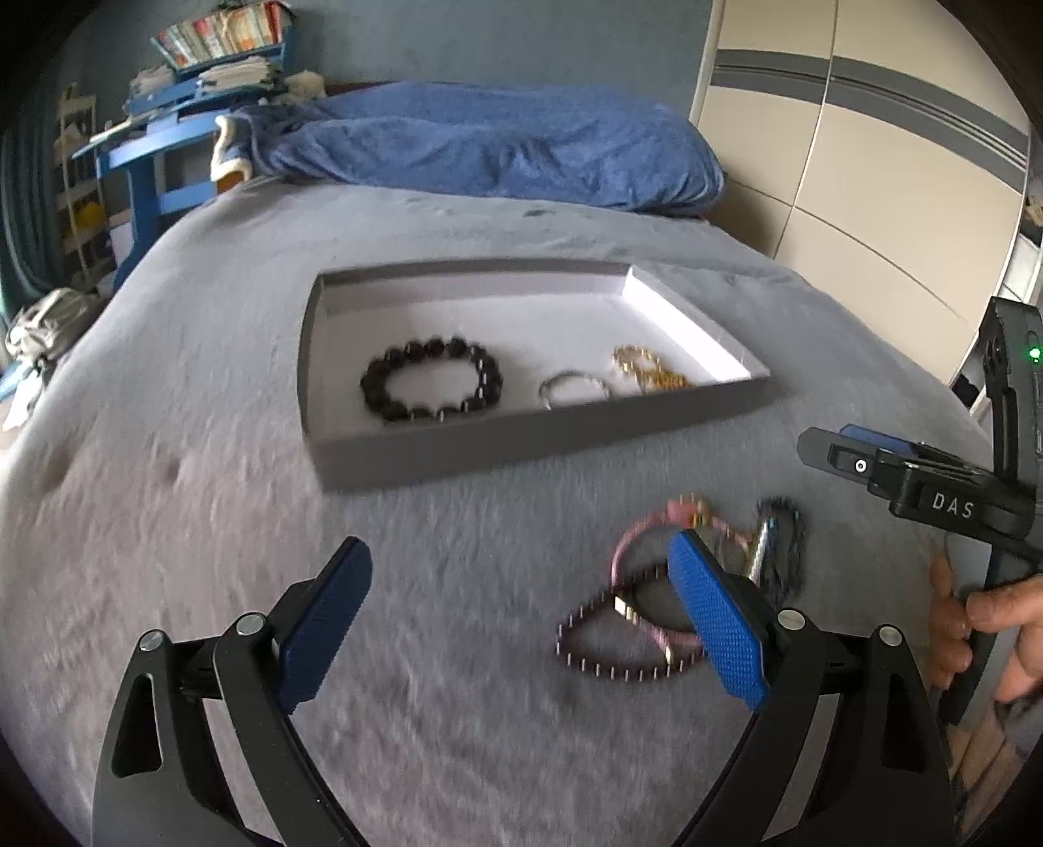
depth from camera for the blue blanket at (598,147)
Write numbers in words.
Eight hundred seventy-four millimetres

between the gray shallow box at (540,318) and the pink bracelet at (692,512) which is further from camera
The gray shallow box

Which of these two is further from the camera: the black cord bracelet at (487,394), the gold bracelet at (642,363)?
The gold bracelet

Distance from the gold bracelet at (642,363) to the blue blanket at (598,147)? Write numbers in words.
Nine hundred thirty-four millimetres

